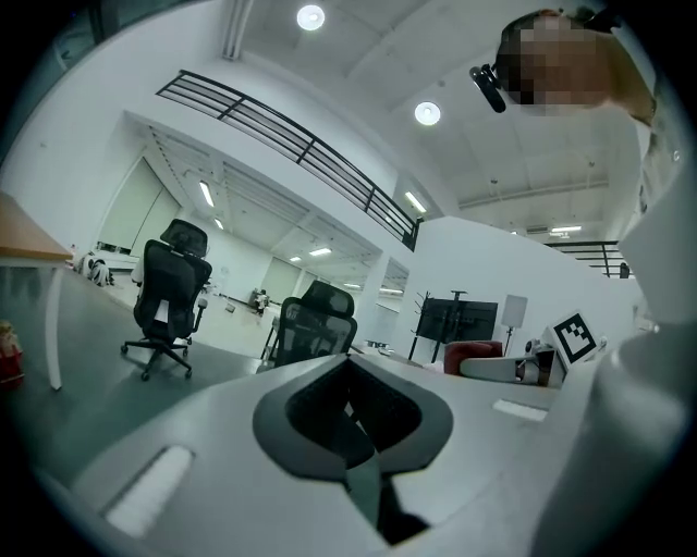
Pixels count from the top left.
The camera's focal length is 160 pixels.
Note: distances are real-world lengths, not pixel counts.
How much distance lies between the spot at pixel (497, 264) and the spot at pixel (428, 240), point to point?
1.62 metres.
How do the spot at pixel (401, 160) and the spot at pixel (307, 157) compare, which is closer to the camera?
The spot at pixel (307, 157).
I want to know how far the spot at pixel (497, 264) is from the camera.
2.12 metres.
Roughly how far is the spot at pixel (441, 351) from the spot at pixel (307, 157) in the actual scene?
3.75 metres.
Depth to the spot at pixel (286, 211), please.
3.23 metres.
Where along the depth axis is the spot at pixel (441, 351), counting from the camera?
2.09 metres.
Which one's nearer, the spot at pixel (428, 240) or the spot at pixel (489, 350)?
The spot at pixel (489, 350).
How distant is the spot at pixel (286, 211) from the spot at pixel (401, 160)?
3.05 metres.
